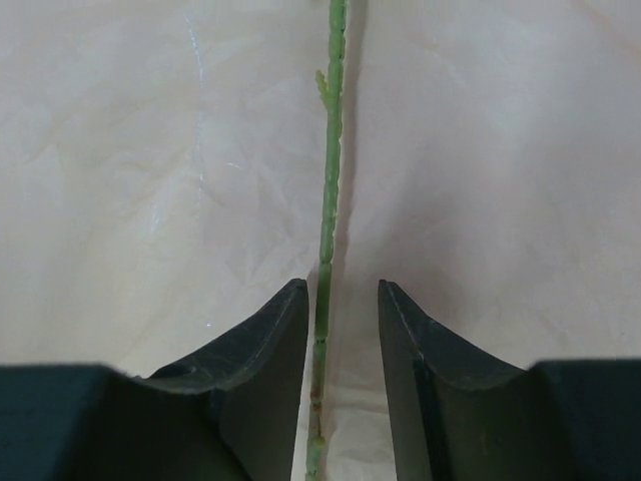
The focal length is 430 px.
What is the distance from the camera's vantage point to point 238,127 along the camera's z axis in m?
0.157

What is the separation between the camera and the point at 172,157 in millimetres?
164

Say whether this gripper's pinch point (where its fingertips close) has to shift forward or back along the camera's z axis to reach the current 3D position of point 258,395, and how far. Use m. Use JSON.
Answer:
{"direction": "back", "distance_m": 0.080}

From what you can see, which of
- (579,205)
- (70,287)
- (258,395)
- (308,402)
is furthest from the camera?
(70,287)

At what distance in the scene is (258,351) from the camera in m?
0.085

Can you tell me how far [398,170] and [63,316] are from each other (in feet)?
0.475

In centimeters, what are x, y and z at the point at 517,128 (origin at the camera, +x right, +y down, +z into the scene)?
(6.4, -3.6, 13.4)

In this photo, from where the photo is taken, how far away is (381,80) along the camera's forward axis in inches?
5.69

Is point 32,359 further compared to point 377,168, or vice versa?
point 32,359

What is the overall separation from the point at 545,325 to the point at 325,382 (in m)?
0.077

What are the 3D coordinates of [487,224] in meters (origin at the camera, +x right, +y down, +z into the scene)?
(0.055, -0.005, 0.137)

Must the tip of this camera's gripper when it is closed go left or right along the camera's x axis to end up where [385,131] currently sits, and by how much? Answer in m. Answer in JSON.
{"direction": "right", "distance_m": 0.019}

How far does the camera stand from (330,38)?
14.8cm

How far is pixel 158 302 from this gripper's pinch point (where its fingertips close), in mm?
68

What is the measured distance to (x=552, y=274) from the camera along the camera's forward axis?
0.133m

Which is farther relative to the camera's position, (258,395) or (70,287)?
(70,287)

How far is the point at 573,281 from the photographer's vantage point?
13.1cm

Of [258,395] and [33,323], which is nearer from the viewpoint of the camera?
[258,395]

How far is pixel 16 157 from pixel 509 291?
195 mm

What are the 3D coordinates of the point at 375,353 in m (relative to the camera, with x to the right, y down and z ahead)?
(0.019, 0.039, 0.148)

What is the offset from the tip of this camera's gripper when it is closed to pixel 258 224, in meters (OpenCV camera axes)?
(-0.025, -0.023, 0.007)

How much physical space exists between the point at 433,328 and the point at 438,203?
57 millimetres

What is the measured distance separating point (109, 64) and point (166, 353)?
113 millimetres

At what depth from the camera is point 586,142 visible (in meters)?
0.129

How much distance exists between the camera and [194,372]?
73mm

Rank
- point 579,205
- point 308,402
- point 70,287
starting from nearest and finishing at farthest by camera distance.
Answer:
point 579,205 → point 308,402 → point 70,287

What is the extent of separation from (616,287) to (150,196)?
0.164 metres
